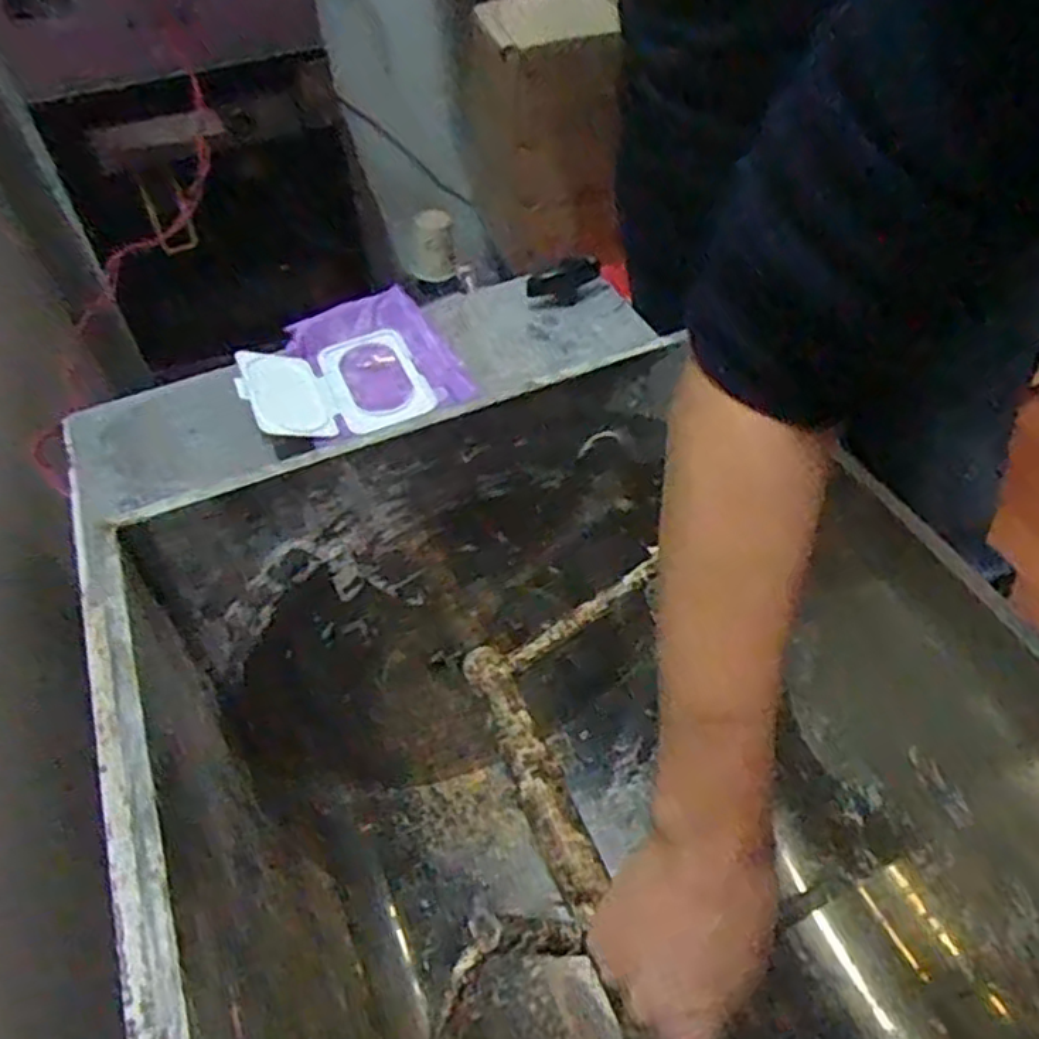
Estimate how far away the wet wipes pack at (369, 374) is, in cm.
57.0
